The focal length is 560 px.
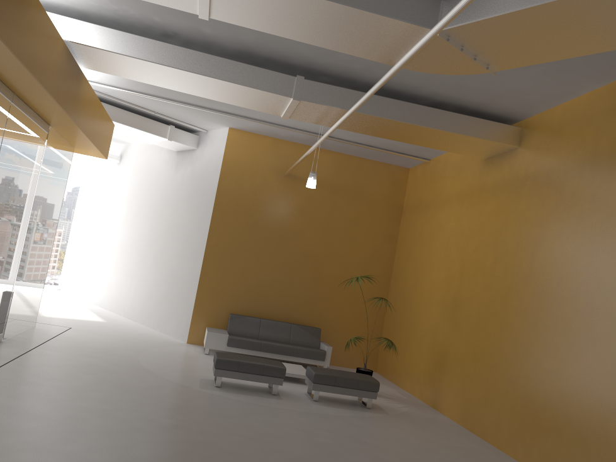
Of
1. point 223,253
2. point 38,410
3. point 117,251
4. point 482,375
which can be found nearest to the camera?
point 38,410

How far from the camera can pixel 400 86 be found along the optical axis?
7.62 m

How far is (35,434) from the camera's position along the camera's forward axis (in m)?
4.71

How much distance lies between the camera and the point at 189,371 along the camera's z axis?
334 inches

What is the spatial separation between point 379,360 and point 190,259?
4548mm

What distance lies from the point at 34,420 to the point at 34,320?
5.29 m

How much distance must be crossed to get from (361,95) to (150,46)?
2.82 meters

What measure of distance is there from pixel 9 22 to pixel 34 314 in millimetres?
6106

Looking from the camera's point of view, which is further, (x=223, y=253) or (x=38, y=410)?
(x=223, y=253)

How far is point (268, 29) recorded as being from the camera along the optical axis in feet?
18.6

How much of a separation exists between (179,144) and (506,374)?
833 cm

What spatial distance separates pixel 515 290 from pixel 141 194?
9.84m

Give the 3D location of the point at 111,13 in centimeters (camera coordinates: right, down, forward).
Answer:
(-244, -270, 695)

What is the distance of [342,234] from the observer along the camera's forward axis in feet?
39.3

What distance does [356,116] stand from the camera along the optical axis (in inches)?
305

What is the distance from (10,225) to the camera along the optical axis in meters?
7.63

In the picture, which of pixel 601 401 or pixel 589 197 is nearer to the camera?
pixel 601 401

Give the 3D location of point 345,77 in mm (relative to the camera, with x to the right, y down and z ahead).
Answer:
(517, -2107, 7643)

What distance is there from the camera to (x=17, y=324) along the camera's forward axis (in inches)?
347

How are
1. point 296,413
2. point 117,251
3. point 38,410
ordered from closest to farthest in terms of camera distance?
point 38,410 → point 296,413 → point 117,251

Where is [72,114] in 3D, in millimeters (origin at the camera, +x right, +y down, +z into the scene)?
(-3262, -1609, 7743)

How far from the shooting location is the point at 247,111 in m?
10.2

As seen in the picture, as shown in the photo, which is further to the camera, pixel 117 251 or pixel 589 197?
pixel 117 251
